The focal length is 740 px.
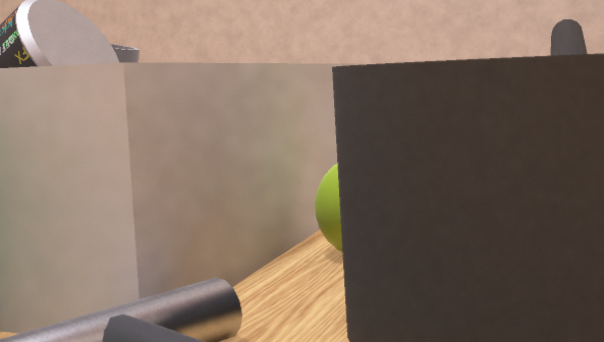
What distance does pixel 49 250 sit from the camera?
32.5 cm

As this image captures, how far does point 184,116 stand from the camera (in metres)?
0.348

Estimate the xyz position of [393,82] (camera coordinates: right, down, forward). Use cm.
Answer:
(3.1, -3.0, 24.9)

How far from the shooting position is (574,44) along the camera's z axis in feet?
1.459

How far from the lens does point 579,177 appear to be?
216mm

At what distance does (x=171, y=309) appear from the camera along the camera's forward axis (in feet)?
0.949

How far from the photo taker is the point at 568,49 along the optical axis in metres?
0.429

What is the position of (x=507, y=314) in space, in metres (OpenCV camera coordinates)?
(0.064, 0.045, 0.231)

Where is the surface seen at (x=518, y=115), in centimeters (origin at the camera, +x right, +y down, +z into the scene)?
(6.4, -1.6, 22.0)

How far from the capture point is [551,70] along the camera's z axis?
0.703ft

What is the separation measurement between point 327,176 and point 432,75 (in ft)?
0.692

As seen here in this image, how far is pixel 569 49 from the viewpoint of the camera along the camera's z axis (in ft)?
1.406

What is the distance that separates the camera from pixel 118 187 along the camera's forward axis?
12.13 inches
